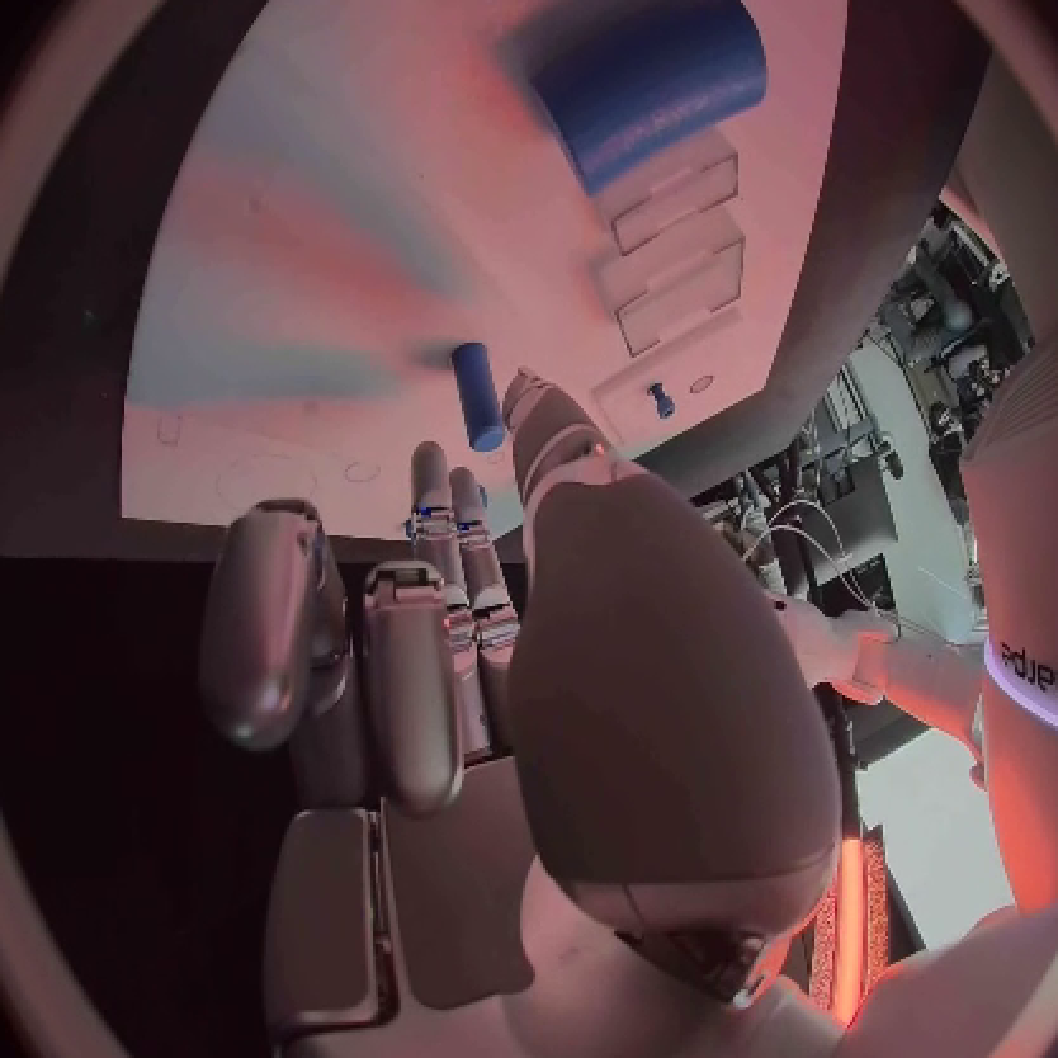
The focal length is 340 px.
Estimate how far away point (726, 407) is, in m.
0.331
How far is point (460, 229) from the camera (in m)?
0.101
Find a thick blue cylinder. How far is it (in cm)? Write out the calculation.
Location: (480, 407)
Opposite edges: (467, 343), (490, 450)
Size in pixels = √((490 - 467)² + (450 - 343)²) = 109 px
True size ≈ 4.3 cm
Distance from the camera = focal length · true size / size in pixels = 340 · 4.3 / 109 = 13.4 cm
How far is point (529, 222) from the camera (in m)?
0.107
